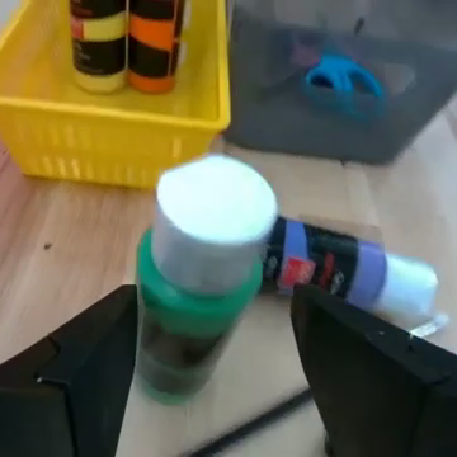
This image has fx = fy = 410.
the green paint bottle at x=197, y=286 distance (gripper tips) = 1.7 centimeters
